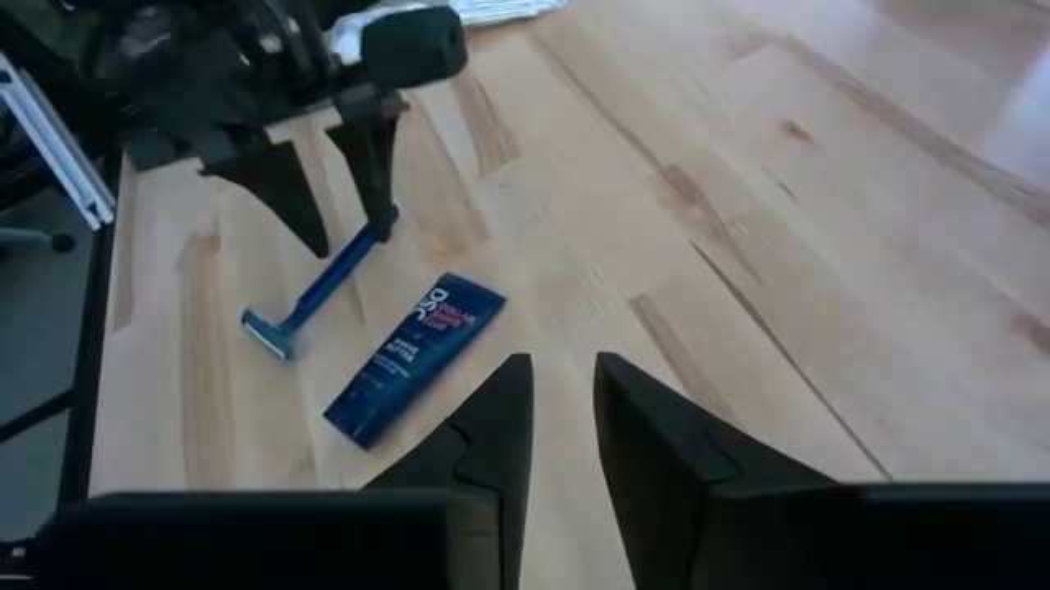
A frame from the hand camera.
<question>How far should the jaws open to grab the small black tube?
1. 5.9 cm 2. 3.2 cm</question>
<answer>2</answer>
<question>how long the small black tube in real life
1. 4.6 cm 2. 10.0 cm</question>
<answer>2</answer>
